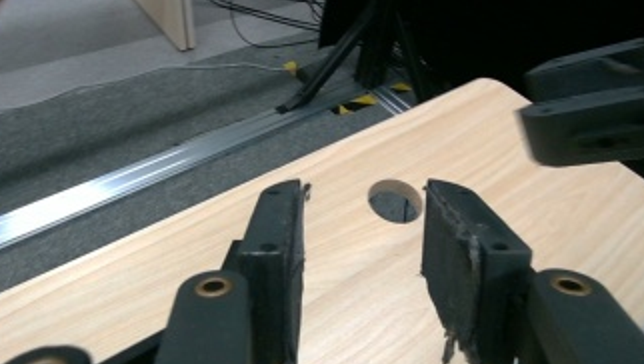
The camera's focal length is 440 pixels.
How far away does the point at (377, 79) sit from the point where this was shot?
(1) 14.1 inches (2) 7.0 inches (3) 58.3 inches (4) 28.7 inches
(3)
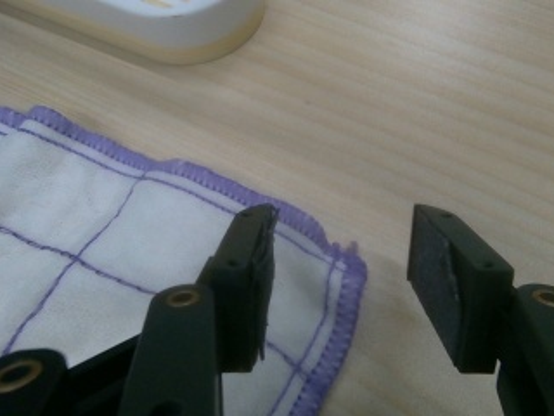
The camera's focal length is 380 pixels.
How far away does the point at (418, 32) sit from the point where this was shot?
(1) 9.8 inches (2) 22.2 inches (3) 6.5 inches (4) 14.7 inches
(3)
